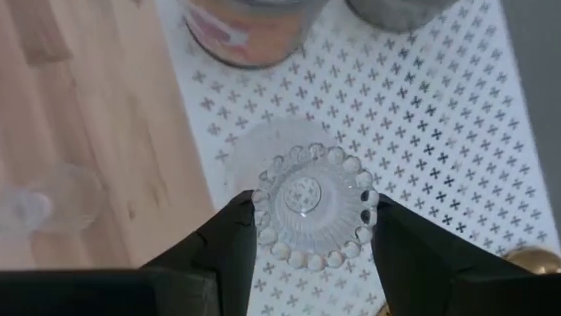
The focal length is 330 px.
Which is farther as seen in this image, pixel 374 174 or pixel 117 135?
pixel 117 135

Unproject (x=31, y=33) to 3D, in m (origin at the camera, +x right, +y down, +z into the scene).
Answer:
(-0.239, -0.119, 0.307)

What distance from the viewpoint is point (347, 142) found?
0.204 meters

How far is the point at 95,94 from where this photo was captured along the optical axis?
0.314 metres

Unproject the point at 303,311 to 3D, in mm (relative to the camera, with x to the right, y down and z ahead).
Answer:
(14, 94, 201)

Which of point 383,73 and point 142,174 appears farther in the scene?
point 142,174

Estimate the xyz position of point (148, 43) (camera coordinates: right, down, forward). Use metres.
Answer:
(-0.132, -0.115, 0.321)

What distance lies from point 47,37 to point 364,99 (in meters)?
0.307

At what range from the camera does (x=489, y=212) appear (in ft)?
0.710

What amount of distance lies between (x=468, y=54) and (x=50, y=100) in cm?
35.9

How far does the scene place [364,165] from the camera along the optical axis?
0.206 m

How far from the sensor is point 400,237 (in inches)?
3.14

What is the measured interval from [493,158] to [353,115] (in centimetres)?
10.2

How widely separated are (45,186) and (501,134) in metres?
0.385

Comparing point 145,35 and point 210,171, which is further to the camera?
point 145,35

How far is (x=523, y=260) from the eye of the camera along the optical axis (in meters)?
0.215

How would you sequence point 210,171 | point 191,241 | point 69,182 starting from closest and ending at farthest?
1. point 191,241
2. point 210,171
3. point 69,182

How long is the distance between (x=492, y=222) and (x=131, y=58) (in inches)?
13.34

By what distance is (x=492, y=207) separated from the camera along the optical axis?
217mm

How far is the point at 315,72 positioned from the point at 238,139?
6.3 centimetres

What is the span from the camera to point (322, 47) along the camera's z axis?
19.9 cm

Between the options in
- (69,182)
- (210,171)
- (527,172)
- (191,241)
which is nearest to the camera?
(191,241)

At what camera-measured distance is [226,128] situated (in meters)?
0.193
